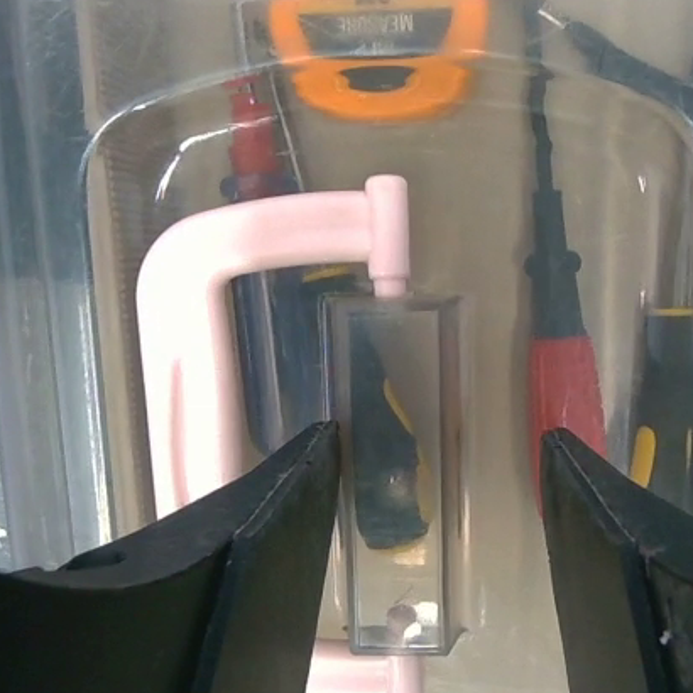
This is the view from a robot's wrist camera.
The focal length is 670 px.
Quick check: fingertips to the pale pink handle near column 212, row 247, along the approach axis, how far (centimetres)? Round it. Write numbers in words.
Four centimetres.
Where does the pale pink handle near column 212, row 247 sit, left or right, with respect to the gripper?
Left.
